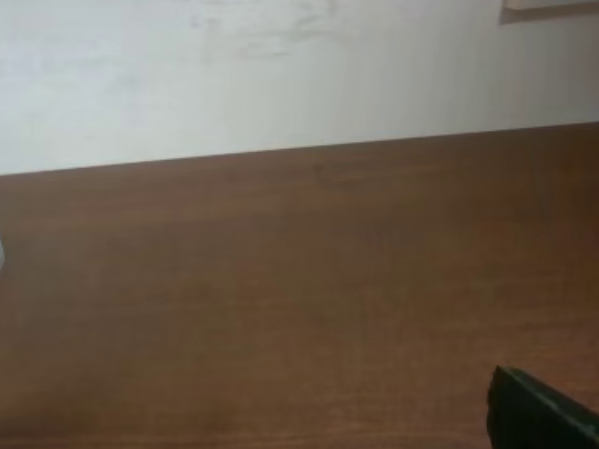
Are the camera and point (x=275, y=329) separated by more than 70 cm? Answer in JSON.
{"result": false}

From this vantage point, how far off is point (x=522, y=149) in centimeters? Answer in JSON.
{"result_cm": 62}

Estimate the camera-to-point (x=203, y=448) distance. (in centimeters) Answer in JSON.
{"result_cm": 28}

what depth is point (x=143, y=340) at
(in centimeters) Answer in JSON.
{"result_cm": 34}

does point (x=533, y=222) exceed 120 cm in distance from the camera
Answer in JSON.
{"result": false}

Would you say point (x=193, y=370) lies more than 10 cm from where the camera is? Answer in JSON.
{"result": true}

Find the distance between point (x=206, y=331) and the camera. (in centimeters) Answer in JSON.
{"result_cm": 36}

